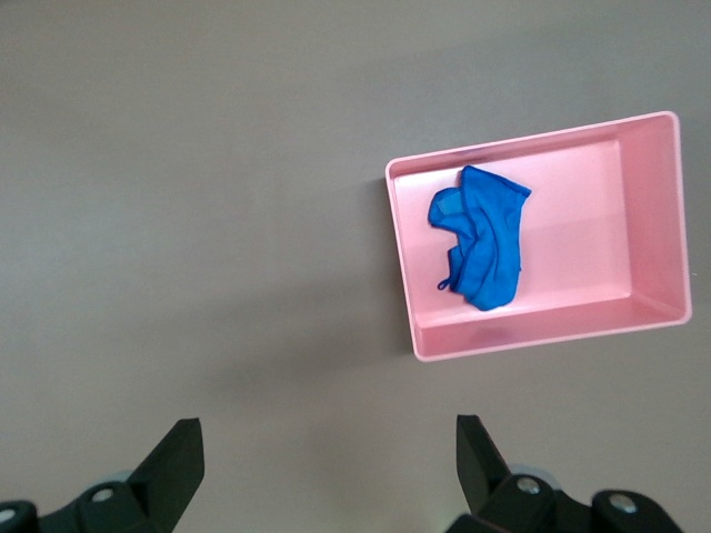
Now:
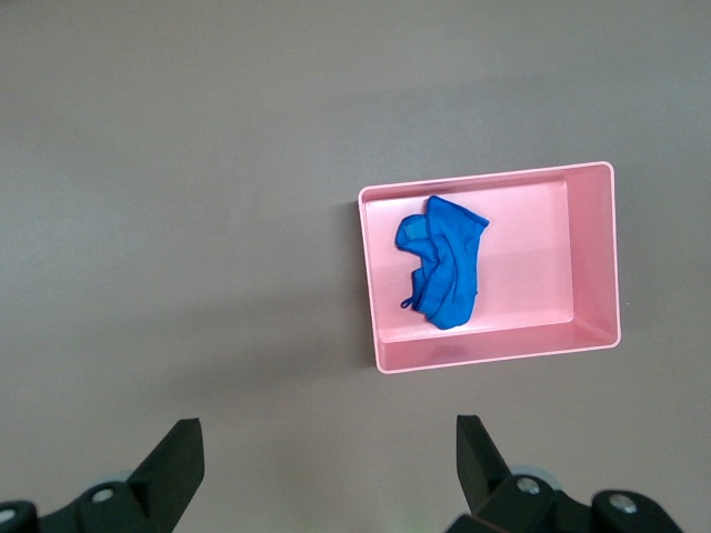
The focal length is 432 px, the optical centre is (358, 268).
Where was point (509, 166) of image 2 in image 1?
[551, 127]
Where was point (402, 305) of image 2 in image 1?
[439, 287]
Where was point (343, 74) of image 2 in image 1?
[363, 40]
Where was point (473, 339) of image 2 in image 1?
[519, 320]
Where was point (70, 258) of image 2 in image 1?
[97, 254]
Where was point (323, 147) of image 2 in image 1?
[345, 121]
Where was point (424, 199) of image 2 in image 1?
[458, 170]
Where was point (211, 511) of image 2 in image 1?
[252, 505]
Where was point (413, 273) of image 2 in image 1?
[450, 252]
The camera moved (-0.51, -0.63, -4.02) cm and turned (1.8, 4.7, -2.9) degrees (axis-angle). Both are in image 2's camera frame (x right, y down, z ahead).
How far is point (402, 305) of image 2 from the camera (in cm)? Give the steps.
In image 1: (439, 287)
Lens distortion: small
Without the rotation = (439, 287) rotated by (-1.8, -4.7, 2.9) degrees = (402, 303)
Disparity in y = 303 - 305 = -2 px, too small to triangulate
Depth by eye ≈ 64.9 cm
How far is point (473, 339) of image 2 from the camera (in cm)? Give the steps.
In image 1: (519, 320)
Lens distortion: small
Without the rotation = (519, 320) rotated by (-1.8, -4.7, 2.9) degrees = (477, 339)
Disparity in x = 477 - 473 = 4 px, too small to triangulate
Depth by eye ≈ 63.4 cm
